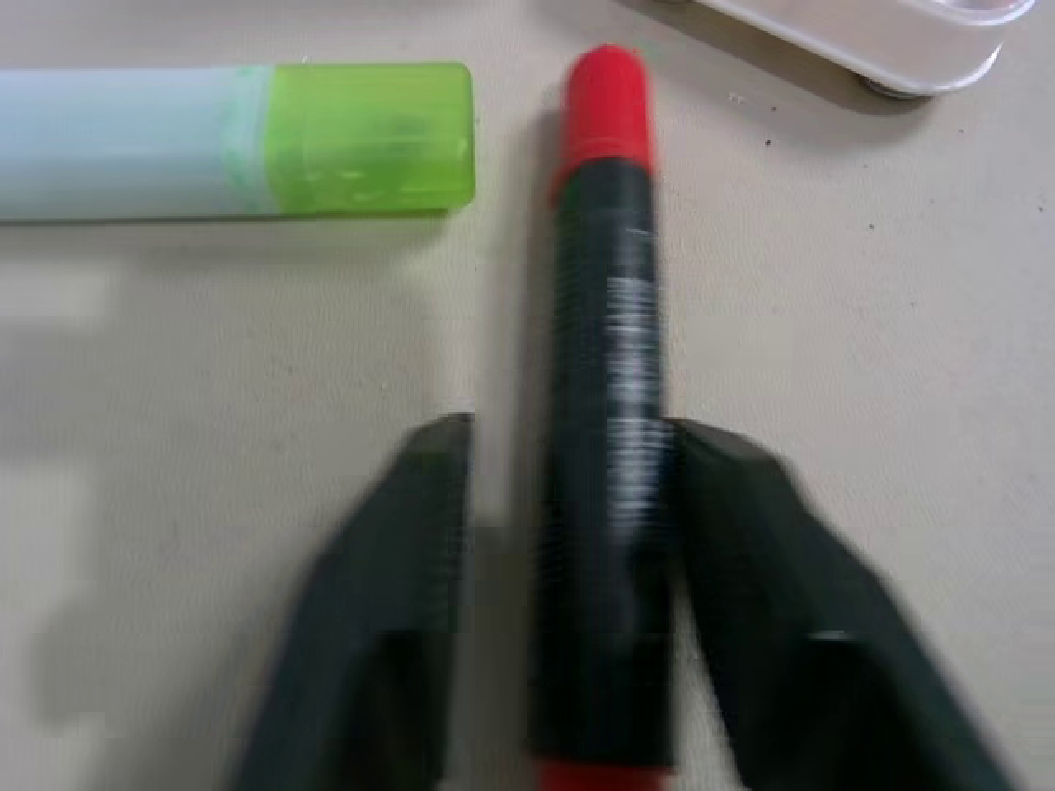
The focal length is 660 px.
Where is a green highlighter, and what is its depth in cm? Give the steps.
Location: (302, 139)
Edge pixels: (235, 67), (238, 214)
Size in pixels = sqrt((238 - 235)^2 + (214 - 67)^2) = 147 px
Actual size: about 2.4 cm
Depth = focal length * actual size / size in pixels = 660 * 2.4 / 147 = 10.8 cm
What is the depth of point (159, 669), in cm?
9.3
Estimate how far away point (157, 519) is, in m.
0.101
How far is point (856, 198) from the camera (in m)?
0.125
